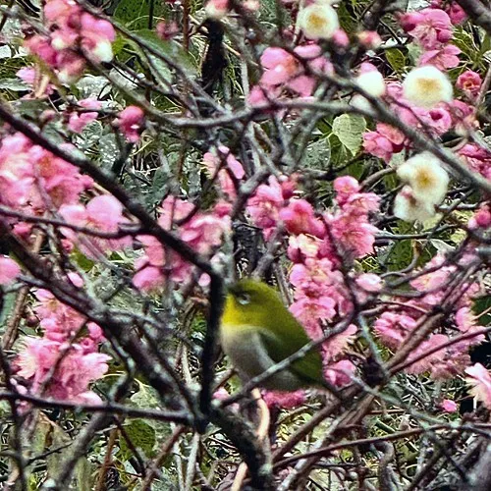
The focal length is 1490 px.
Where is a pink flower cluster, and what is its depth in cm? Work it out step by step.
Location: (322, 256)
Endpoints: (291, 180), (346, 382)
Size in pixels = sqrt((346 - 291)^2 + (382 - 180)^2) = 209 px
True size ≈ 11.5 cm
Distance from the camera = focal length * true size / size in pixels = 1490 * 11.5 / 209 = 82.0 cm
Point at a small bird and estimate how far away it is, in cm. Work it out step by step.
Location: (266, 338)
Endpoints: (229, 288), (305, 387)
Size in pixels = sqrt((305 - 229)^2 + (387 - 288)^2) = 125 px
True size ≈ 7.4 cm
Distance from the camera = focal length * true size / size in pixels = 1490 * 7.4 / 125 = 88.2 cm
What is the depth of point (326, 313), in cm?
82.4
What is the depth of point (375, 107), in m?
0.58
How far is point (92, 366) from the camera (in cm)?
76.3
